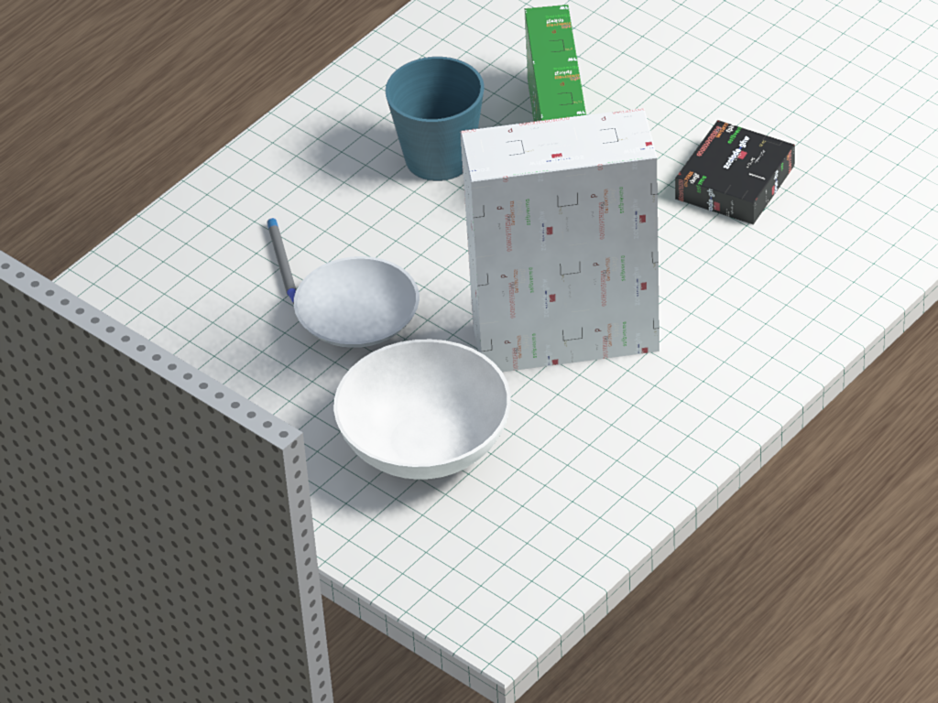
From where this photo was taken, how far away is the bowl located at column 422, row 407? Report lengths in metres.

3.10

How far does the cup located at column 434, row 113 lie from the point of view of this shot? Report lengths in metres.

3.33

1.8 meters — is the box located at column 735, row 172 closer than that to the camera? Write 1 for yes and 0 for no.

0

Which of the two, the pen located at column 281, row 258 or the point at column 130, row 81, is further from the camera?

point at column 130, row 81

